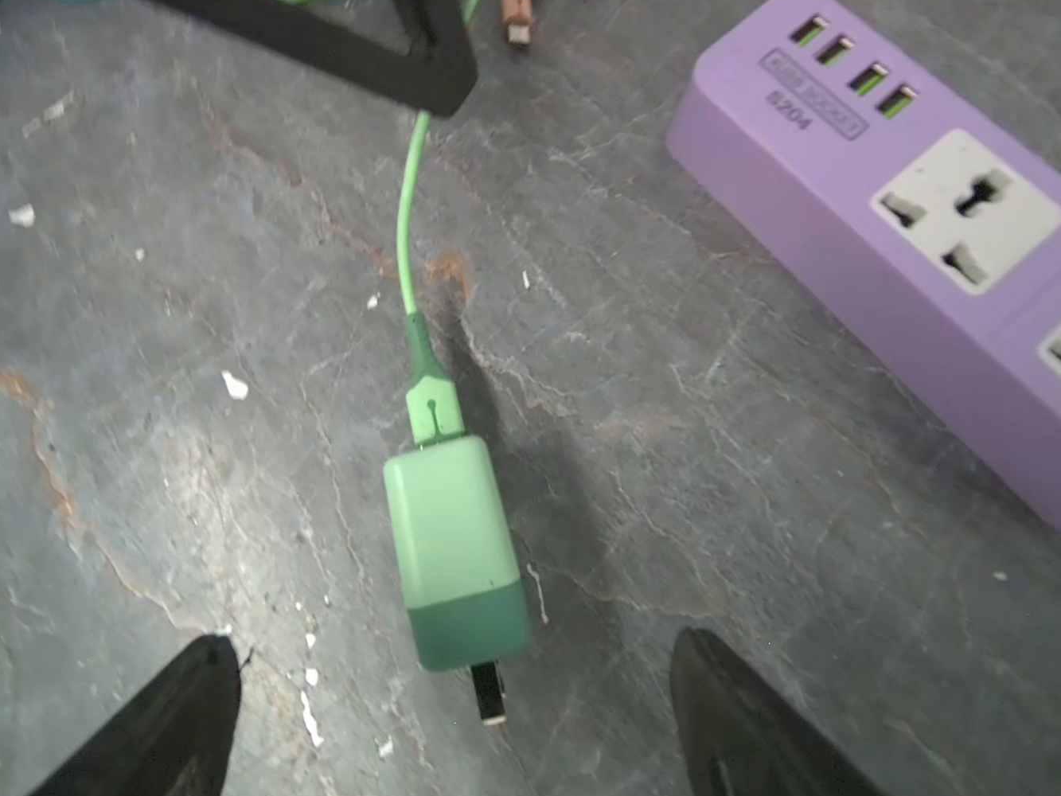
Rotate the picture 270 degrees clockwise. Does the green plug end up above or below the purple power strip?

Below.

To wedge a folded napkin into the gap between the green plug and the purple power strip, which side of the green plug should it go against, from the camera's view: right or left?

Right.

